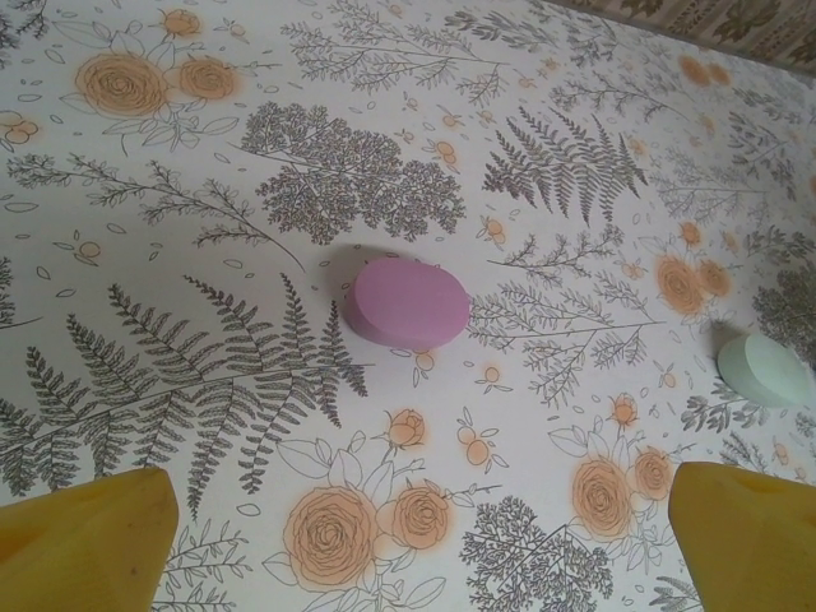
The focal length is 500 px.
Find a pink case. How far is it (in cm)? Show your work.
Location: (404, 304)
Edge pixels: (355, 280), (467, 321)
Size in the image = √((467 - 355)² + (321 - 280)²) = 119 px
Physical size ≈ 5.8 cm
Distance from the camera = focal length × physical size / size in the image = 500 × 5.8 / 119 = 24.4 cm
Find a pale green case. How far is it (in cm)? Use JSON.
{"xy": [763, 370], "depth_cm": 31.7}
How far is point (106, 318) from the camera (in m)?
0.21
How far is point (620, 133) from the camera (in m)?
0.40
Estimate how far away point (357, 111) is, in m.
0.30
